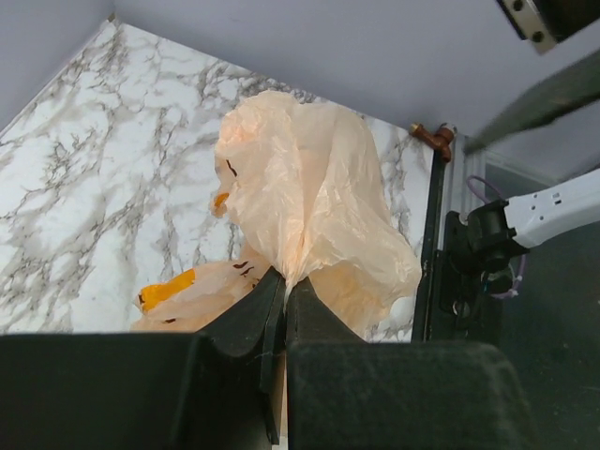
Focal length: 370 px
**What's the depth of the bag at column 300, row 197 in this frame?
[A] 15 centimetres
[B] 29 centimetres**
A

**For this photo, is the surface at column 424, row 200 or the surface at column 475, row 212 closer to the camera?
[A] the surface at column 424, row 200
[B] the surface at column 475, row 212**
B

**Can you tell how far the surface at column 56, row 82 is from the camera?
[A] 111 centimetres
[B] 63 centimetres**
B

**Let me know the depth of the surface at column 234, row 325.
[A] 13 centimetres
[B] 8 centimetres**
B

**Which is more close to camera, the surface at column 178, row 388 or the surface at column 577, row 337?
[A] the surface at column 178, row 388
[B] the surface at column 577, row 337**
A

**depth from camera for the surface at column 465, row 335
[A] 89 centimetres
[B] 39 centimetres
[C] 59 centimetres
[D] 26 centimetres**
C

**How long would a straight line from the surface at column 475, row 212 to the bag at column 300, row 197 be?
[A] 99 centimetres
[B] 24 centimetres
[C] 199 centimetres
[D] 49 centimetres**
D

